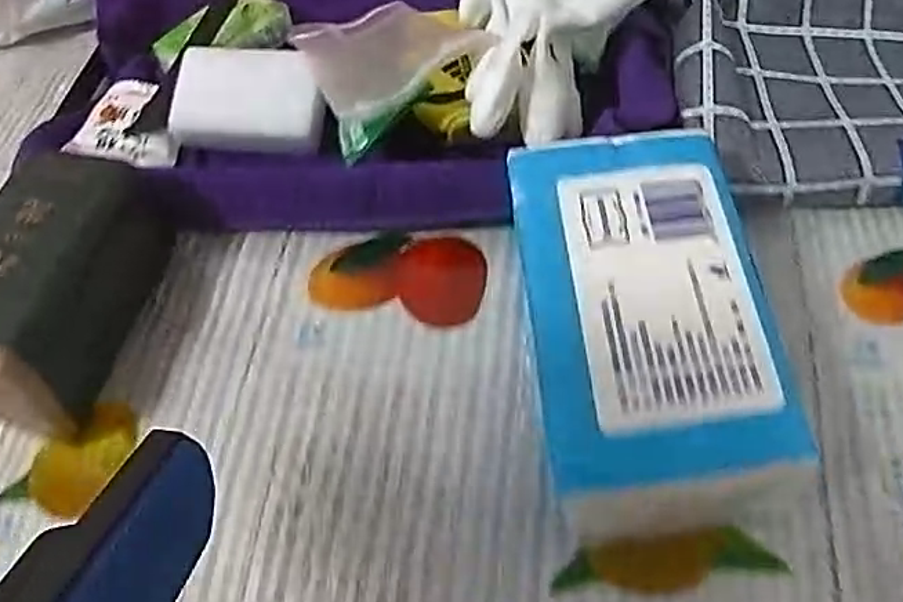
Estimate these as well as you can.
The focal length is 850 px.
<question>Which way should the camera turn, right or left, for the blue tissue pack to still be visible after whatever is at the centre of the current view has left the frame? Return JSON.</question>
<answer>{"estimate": "right"}</answer>
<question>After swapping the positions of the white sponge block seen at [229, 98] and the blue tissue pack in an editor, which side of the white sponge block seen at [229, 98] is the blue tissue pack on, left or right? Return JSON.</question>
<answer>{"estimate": "left"}</answer>
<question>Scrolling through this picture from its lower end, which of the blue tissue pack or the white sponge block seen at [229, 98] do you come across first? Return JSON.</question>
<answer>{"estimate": "the blue tissue pack"}</answer>
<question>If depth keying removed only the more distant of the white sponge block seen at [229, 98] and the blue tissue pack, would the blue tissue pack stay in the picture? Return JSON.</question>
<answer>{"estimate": "yes"}</answer>
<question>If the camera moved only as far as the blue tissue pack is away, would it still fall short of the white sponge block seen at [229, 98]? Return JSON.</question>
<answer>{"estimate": "yes"}</answer>
